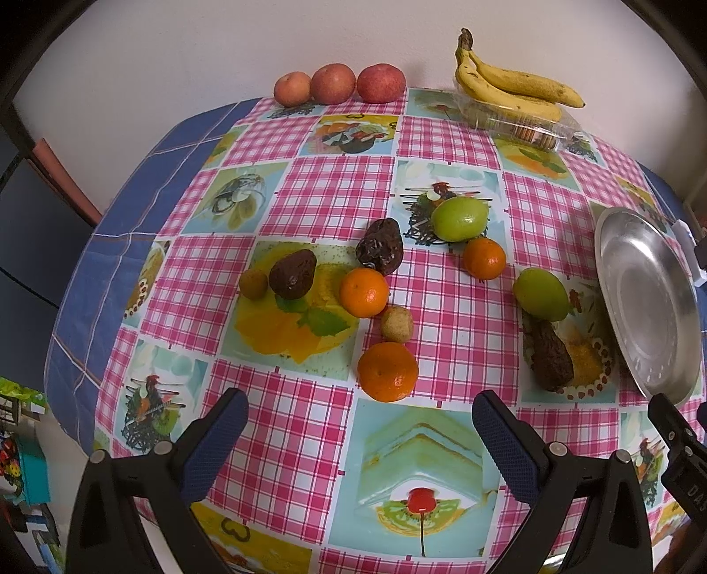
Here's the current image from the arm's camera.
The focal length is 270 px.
From where the picture was taken, pixel 378,275 is about 7.7 inches away.
In terms of distance to the camera, between pixel 291,468 and pixel 484,188 the larger belongs to pixel 484,188.
The range from the camera to pixel 511,153 is 10.6 inches.
